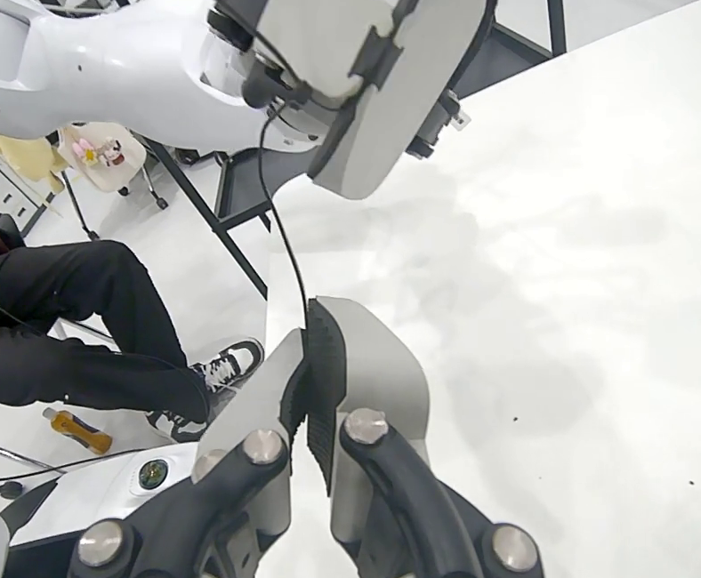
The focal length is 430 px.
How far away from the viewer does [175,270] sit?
1.600 metres

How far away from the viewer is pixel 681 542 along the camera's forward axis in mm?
175

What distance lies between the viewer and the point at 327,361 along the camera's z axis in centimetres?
10.0

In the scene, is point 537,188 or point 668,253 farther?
point 537,188

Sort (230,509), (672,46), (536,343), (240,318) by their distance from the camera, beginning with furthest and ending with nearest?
(240,318) > (672,46) > (536,343) > (230,509)

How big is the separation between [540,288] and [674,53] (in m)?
0.277

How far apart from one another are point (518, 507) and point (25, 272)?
82.2 centimetres

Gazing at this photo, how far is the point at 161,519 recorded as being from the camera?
0.224ft

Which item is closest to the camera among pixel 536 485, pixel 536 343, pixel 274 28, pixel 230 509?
pixel 230 509

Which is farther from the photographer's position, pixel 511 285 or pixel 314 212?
pixel 314 212

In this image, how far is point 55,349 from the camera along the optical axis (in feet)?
2.116

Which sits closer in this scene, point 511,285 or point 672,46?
point 511,285

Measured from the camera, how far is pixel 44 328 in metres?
0.734

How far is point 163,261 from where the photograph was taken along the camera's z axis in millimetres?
1682

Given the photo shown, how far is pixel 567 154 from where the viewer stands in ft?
1.150

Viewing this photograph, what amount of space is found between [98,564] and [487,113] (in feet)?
1.498

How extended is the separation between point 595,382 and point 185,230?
179.5cm

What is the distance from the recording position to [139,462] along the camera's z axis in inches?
23.19

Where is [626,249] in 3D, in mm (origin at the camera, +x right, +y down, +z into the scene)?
(172, -23, 277)

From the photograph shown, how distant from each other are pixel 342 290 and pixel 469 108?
0.813 feet

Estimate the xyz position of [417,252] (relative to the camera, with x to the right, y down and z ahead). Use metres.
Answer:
(0.050, -0.025, 0.344)

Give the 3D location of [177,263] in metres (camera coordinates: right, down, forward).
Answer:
(-0.681, -0.080, 1.632)

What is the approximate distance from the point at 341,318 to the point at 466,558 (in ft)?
0.186
